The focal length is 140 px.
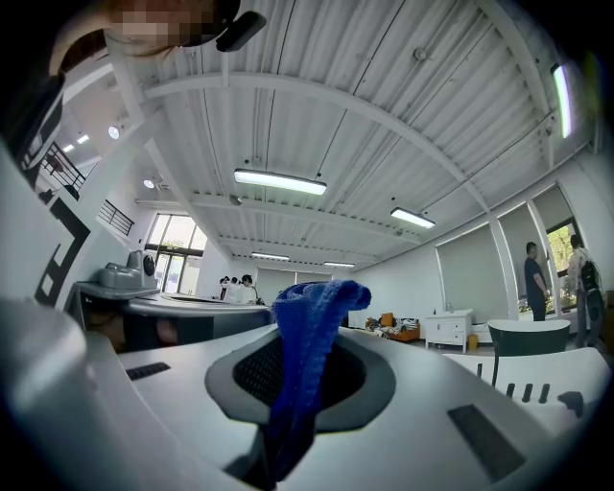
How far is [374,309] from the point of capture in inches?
186.57

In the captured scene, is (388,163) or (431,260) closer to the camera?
(388,163)

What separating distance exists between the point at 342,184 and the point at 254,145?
1388mm

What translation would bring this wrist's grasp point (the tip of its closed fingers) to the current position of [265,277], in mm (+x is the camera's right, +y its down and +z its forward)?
(-1500, 872, 5440)

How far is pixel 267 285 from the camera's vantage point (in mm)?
5483

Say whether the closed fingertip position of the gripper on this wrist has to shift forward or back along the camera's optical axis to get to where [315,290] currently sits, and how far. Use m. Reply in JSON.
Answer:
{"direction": "back", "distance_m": 0.020}

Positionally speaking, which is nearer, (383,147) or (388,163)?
(383,147)

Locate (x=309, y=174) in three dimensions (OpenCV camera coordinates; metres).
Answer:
(0.080, -1.161, 1.955)

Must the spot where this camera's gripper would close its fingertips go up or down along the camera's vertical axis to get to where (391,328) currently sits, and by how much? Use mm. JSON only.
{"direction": "down", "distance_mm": 2007}

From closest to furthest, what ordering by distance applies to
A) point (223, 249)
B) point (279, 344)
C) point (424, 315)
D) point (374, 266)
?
point (279, 344), point (424, 315), point (223, 249), point (374, 266)

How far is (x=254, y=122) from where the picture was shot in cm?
124.7

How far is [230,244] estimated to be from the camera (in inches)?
156.50

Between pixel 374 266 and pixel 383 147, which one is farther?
pixel 374 266

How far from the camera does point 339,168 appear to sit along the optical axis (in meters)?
1.834

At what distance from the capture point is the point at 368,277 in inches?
209.37

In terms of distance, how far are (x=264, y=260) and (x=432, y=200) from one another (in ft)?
17.167

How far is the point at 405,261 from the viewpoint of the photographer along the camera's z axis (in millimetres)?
3925

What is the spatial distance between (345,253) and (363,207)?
2459 millimetres

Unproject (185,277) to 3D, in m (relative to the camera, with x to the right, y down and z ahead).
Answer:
(-4.367, 0.871, 4.487)

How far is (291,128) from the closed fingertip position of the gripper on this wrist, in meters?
1.919

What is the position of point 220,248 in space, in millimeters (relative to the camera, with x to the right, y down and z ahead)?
(-2564, -159, 4110)

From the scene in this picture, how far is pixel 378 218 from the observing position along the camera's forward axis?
2.831 metres

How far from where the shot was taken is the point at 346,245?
13.974ft

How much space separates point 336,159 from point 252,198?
1.577 metres

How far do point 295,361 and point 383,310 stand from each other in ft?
17.698

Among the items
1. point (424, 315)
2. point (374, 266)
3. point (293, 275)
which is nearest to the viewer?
point (424, 315)

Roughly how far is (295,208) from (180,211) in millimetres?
4887
